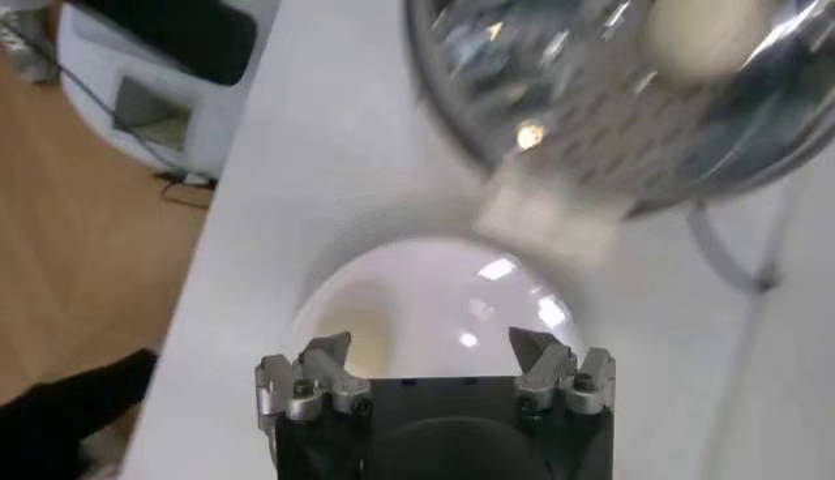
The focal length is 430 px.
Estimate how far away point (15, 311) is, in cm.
116.4
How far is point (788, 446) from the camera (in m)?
0.472
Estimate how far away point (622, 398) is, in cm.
46.6
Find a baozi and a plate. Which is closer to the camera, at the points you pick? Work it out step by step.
Baozi: at (706, 34), depth ≈ 28.8 cm
Plate: at (457, 282), depth ≈ 44.8 cm
Comparison: 28.8 < 44.8
Answer: baozi
